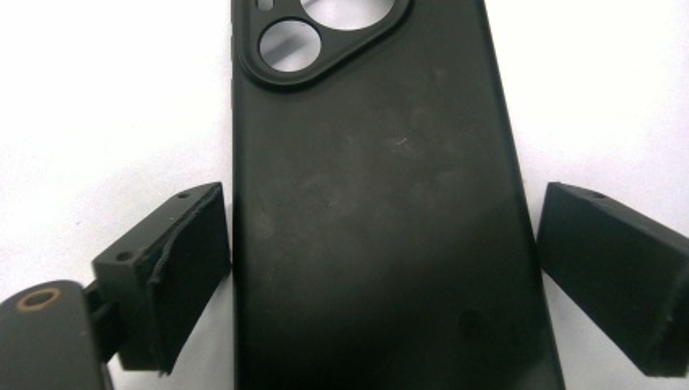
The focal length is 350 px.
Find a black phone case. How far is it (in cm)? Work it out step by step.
Pixel: (390, 298)
Opposite edges: (234, 195), (524, 195)
Size in pixels = 524 - 234 = 290 px
True size ~ 7.0 cm
Depth = focal length * true size / size in pixels = 350 * 7.0 / 290 = 8.4 cm
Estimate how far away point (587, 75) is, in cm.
11.1
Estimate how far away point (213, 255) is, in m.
0.08
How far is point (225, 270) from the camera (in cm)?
8.5
